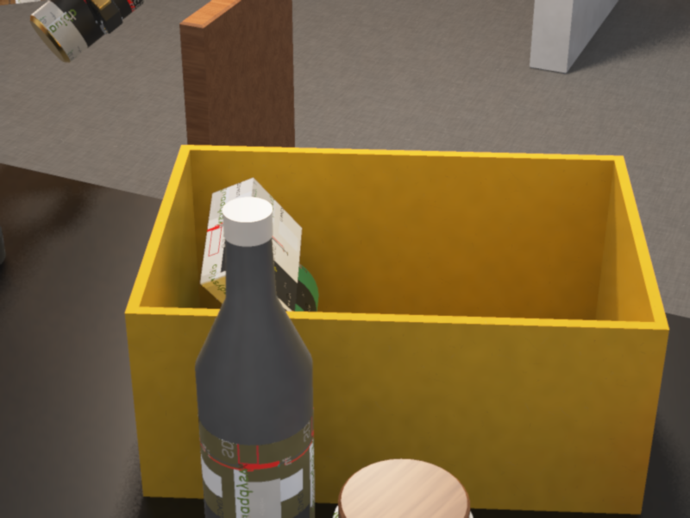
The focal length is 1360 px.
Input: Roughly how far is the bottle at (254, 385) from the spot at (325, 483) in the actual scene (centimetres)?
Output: 21.1
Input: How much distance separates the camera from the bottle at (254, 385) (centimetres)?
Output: 84.5
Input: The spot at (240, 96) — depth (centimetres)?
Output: 245.4
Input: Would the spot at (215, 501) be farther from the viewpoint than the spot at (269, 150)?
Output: No
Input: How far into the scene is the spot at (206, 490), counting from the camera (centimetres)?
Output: 91.3
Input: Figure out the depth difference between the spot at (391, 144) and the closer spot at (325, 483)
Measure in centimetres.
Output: 187.3
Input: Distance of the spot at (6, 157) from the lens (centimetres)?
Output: 285.0
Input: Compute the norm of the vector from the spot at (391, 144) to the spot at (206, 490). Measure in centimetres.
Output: 203.9
